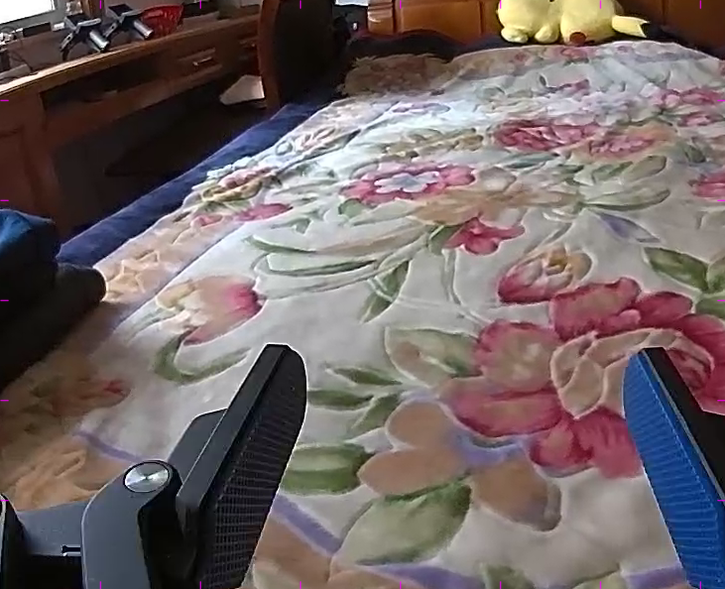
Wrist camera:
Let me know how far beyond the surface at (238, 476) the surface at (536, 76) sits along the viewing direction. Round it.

5 feet

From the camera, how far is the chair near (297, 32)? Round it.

5 feet

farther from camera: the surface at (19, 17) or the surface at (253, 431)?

The surface at (19, 17)

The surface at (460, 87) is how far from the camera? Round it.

5 feet

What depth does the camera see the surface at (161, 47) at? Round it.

5 feet

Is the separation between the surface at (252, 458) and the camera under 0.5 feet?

Yes

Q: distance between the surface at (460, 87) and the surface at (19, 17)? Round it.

5 feet

